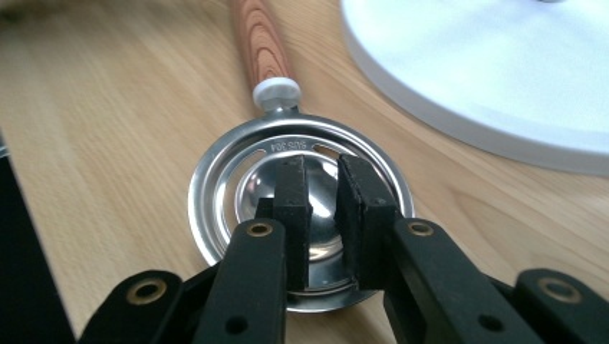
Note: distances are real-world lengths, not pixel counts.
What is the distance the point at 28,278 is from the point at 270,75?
11.2cm

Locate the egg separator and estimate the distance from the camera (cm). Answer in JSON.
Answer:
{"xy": [322, 187], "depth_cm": 10.5}

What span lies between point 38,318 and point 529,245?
0.163 meters

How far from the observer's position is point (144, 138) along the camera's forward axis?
13.7 cm

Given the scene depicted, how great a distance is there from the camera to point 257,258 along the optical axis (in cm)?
6.1

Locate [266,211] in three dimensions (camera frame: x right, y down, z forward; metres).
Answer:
(-0.010, 0.011, 0.085)

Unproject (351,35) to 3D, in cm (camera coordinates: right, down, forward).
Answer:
(2.3, -6.7, 15.2)

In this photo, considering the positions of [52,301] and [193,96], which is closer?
[52,301]

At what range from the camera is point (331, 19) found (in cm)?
17.5

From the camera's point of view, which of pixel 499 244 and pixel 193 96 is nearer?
pixel 499 244

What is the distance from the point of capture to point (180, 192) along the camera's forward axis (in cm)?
11.7

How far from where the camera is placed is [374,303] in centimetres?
8.5

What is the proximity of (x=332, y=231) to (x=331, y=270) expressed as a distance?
0.040ft

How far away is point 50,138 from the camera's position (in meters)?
0.141

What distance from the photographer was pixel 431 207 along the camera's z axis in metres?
0.112

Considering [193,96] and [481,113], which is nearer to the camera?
[481,113]

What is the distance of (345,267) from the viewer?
0.290 ft

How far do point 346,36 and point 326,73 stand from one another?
0.024m
